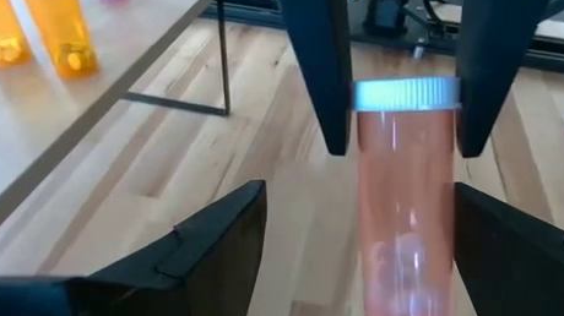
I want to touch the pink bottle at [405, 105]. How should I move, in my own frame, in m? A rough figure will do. 0.01 right / 0.03 up / 0.01 back
